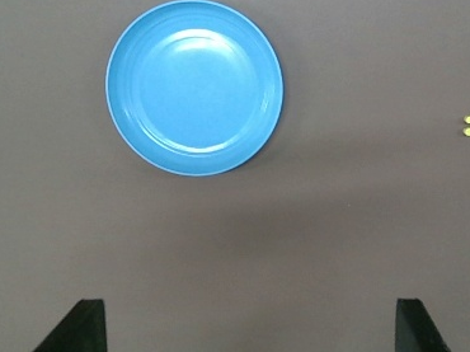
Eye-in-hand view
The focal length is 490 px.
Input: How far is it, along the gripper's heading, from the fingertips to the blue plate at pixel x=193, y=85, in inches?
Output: roughly 16.1 inches
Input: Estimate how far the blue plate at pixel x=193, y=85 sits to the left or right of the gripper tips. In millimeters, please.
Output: 93 millimeters to the left
